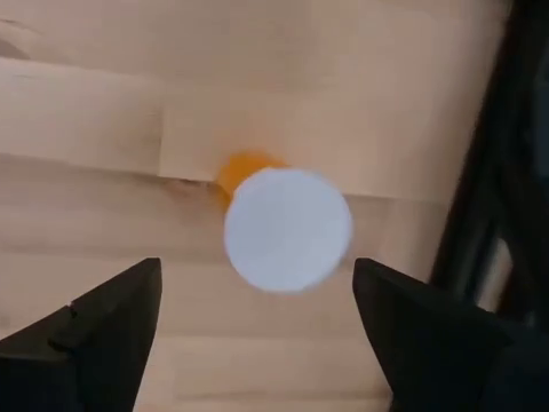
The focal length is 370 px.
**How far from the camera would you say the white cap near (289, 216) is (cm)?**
It's roughly 12.6 centimetres from the lens.

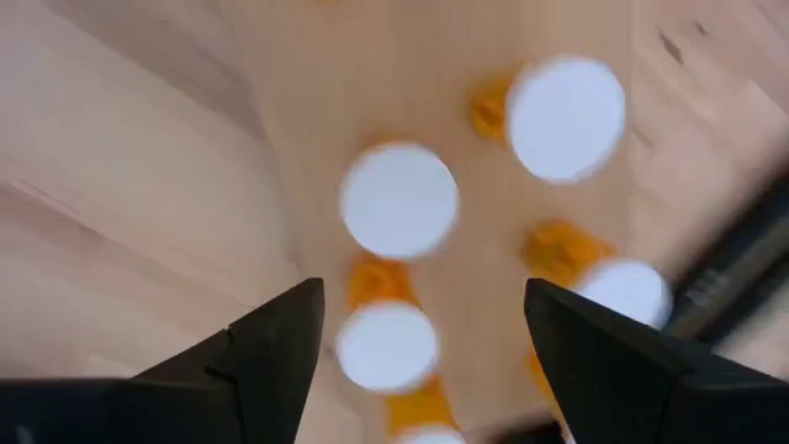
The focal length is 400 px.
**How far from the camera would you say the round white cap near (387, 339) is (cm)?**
It's roughly 17.5 centimetres from the lens.

